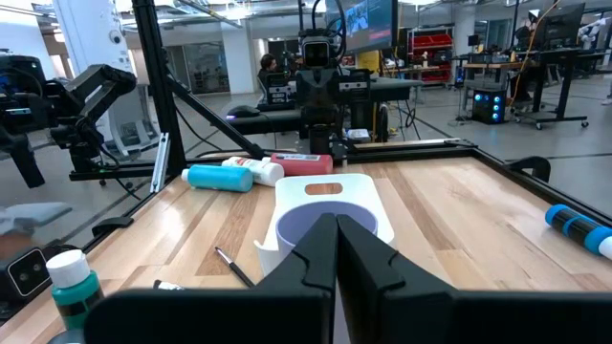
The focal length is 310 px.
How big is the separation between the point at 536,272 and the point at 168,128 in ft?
2.43

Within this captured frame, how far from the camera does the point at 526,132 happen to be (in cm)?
400.8

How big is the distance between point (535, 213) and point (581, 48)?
4741 millimetres

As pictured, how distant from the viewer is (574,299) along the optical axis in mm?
35

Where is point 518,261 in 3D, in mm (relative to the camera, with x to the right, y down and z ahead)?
(259, 107, 373)

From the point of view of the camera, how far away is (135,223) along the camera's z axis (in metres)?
0.54

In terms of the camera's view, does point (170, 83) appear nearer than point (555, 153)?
Yes

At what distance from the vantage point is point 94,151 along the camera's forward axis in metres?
0.78

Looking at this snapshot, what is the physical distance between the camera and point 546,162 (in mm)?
591

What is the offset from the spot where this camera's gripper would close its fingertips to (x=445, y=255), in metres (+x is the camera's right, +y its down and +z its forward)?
(0.167, 0.087, 0.284)

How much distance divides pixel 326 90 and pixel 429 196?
264 millimetres

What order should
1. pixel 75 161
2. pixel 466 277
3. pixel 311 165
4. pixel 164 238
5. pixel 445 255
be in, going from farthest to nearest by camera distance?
pixel 75 161
pixel 311 165
pixel 164 238
pixel 445 255
pixel 466 277

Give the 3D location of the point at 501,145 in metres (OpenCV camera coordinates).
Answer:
(2.269, -0.321, 3.569)

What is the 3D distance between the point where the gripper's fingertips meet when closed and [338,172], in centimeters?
60.0

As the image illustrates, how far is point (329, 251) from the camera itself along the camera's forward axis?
75 millimetres

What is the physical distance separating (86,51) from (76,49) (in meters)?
0.08

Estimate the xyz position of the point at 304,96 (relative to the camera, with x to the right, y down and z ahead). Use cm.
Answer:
(-0.3, -13.0, 52.1)

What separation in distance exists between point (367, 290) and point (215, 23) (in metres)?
5.31

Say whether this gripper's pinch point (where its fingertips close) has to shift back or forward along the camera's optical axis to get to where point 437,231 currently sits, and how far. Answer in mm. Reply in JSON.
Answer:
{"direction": "forward", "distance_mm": 338}

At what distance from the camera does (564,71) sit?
12.931ft

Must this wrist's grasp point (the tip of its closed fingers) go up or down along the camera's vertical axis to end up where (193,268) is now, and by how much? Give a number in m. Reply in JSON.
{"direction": "down", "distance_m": 0.106}

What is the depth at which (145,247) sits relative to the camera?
0.46 meters

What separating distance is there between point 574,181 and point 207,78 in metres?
4.71

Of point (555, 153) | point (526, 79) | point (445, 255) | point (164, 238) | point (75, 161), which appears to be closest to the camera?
point (445, 255)

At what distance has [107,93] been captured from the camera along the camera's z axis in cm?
78.6

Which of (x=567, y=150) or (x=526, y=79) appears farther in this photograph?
(x=526, y=79)

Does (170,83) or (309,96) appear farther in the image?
(170,83)
